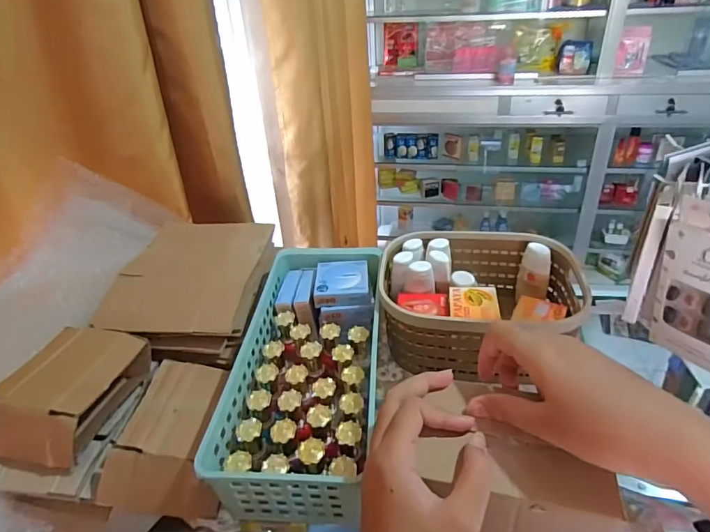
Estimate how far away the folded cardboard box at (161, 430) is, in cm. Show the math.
Edges: (163, 361), (162, 516)
Real size ≈ 14.6 cm
Size in the image = √((163 - 162)² + (516 - 361)²) = 155 px
Focal length ≈ 450 px
Depth = focal length × real size / size in the image = 450 × 14.6 / 155 = 42.4 cm
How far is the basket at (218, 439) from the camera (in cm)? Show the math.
Edges: (317, 248), (271, 522)
Real size ≈ 29.5 cm
Size in the image = √((317 - 271)² + (522 - 248)²) = 278 px
Depth = focal length × real size / size in the image = 450 × 29.5 / 278 = 47.8 cm
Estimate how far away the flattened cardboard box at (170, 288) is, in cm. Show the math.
Edges: (90, 322), (272, 225)
Real size ≈ 25.3 cm
Size in the image = √((272 - 90)² + (322 - 225)²) = 206 px
Depth = focal length × real size / size in the image = 450 × 25.3 / 206 = 55.3 cm
